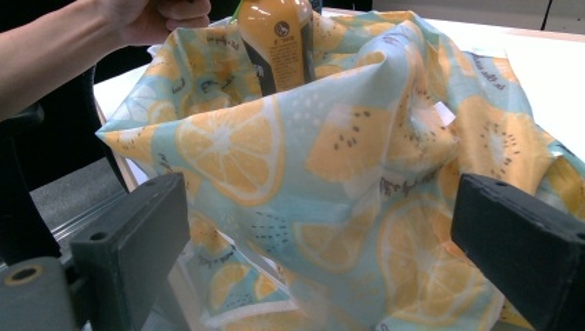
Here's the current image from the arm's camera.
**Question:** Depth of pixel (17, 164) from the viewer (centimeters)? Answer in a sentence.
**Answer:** From where the picture was taken, pixel (17, 164) is about 42.0 cm away.

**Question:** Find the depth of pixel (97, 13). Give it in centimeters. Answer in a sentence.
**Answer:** Looking through the camera, pixel (97, 13) is about 28.4 cm away.

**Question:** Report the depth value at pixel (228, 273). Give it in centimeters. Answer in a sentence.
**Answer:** Pixel (228, 273) sits 19.4 cm from the camera.

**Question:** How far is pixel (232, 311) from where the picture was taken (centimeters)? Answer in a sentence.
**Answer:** Relative to the camera, pixel (232, 311) sits at a depth of 18.0 cm.

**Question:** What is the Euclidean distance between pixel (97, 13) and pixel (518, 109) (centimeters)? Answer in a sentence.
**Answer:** As the crow flies, pixel (97, 13) to pixel (518, 109) is 34.6 cm.

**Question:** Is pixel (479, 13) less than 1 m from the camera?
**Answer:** No

